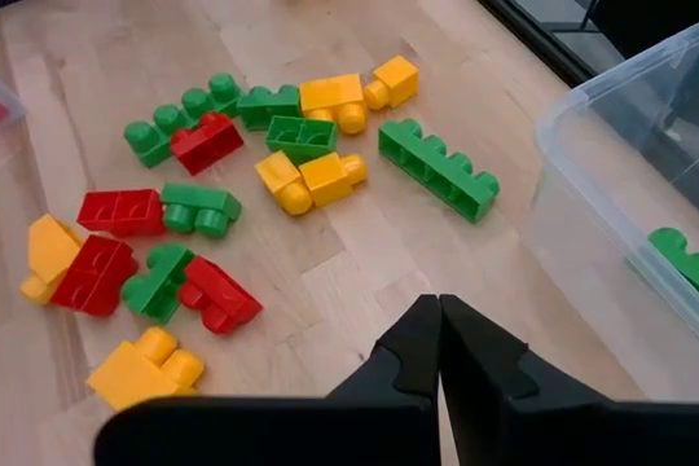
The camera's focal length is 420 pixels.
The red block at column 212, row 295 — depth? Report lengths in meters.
0.337 m

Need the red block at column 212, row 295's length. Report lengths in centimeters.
6.7 cm

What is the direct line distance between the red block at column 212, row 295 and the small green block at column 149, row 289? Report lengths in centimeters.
5.4 cm

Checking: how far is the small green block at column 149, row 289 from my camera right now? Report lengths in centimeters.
34.0 cm

